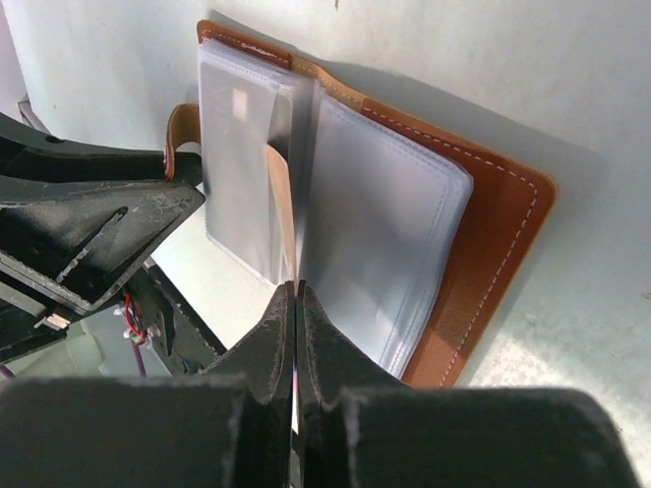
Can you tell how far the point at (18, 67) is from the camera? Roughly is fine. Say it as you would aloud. five hundred eighteen millimetres
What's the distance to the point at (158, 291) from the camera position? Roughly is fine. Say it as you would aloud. three hundred sixty-four millimetres
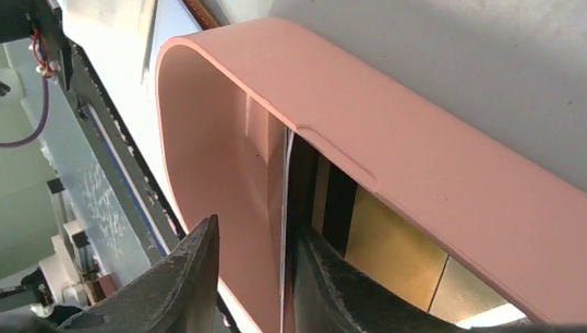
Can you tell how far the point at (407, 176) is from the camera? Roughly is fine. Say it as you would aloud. ninety-five millimetres
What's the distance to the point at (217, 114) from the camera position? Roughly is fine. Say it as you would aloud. one hundred ninety-six millimetres
